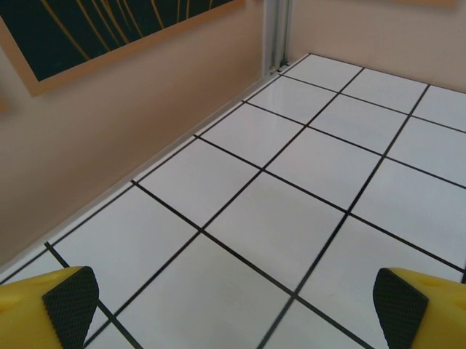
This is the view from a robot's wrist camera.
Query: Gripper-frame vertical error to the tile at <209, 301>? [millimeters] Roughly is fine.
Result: Down 117 millimeters
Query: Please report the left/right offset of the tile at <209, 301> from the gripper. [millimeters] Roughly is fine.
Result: Left 20 millimeters
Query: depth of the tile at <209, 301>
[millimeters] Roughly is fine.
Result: Roughly 226 millimeters
